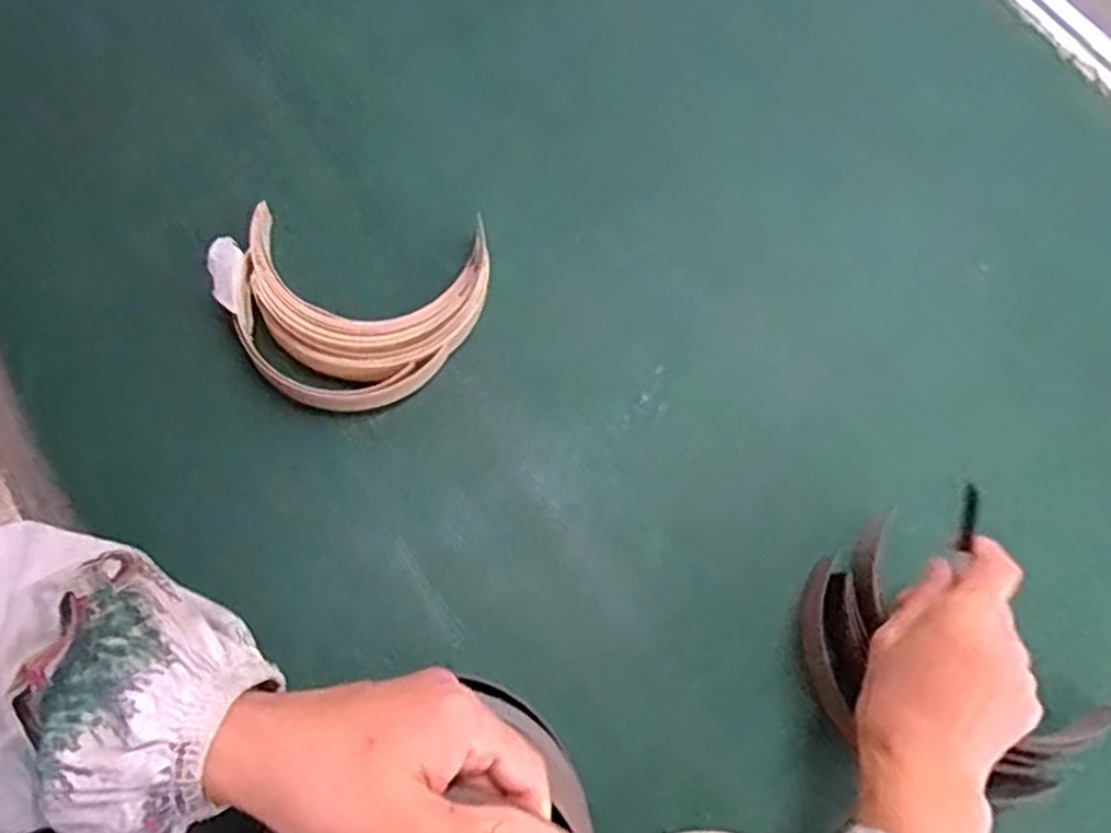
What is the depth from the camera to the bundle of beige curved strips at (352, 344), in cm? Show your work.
Opposite edges: (211, 290), (489, 290)
Actual span across the view ≈ 17.6 cm
Span in pixels = 489 - 211 = 278 px
Focal length ≈ 790 px
Depth = focal length * actual span / span in pixels = 790 * 17.6 / 278 = 50.0 cm
